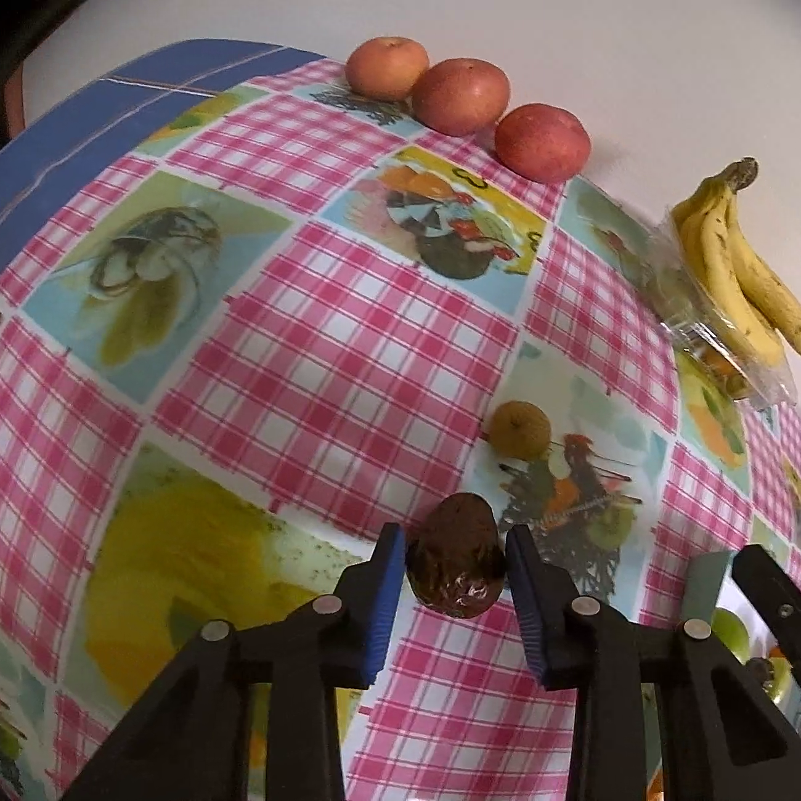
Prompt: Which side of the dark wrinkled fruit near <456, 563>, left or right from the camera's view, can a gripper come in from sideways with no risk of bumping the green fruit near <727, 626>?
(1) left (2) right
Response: 1

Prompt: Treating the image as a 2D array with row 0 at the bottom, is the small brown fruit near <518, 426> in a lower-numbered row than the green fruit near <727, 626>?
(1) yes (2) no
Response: 2

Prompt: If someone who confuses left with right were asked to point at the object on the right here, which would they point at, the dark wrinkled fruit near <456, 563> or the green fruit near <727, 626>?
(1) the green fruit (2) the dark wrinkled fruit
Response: 2

